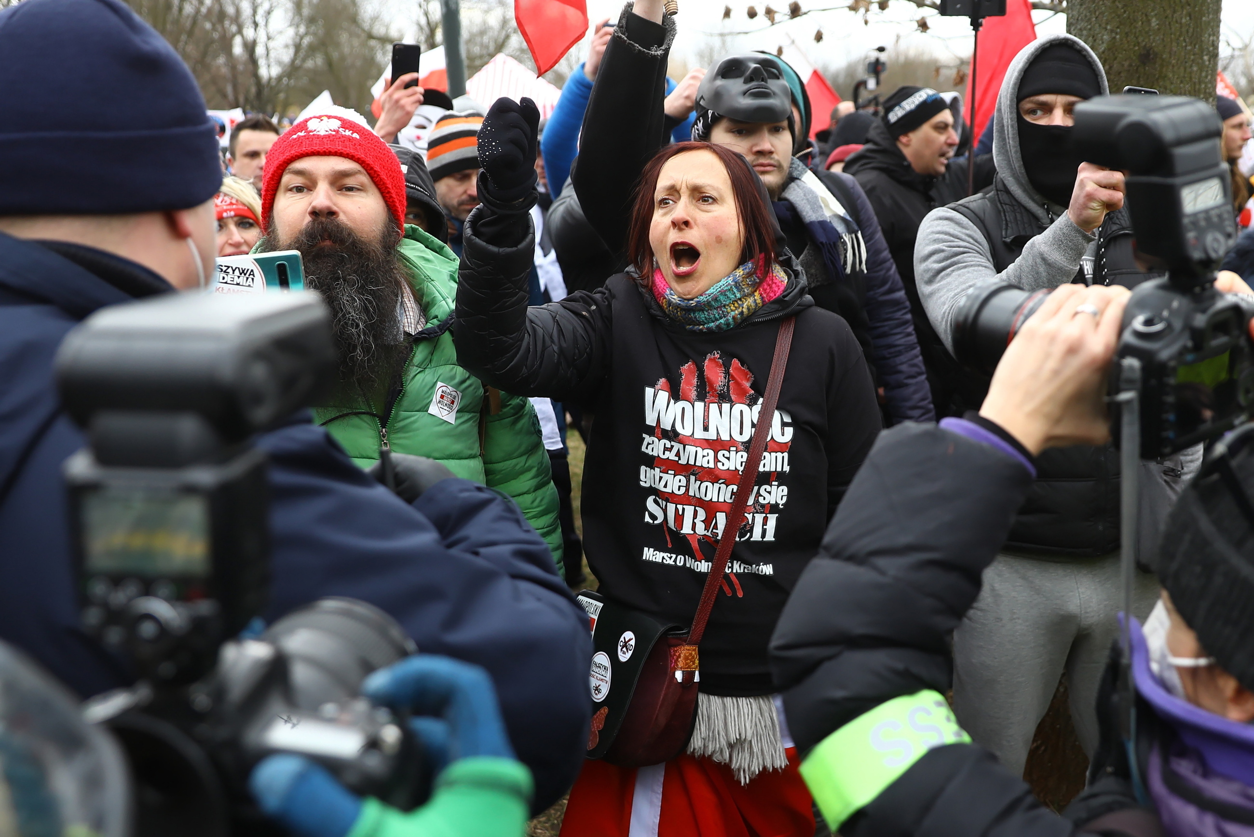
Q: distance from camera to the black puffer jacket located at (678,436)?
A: roughly 7.3 feet
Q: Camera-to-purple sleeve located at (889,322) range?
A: roughly 8.9 feet
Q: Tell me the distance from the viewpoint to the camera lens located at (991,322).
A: roughly 5.0 feet
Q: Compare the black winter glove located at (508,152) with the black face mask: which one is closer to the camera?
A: the black winter glove
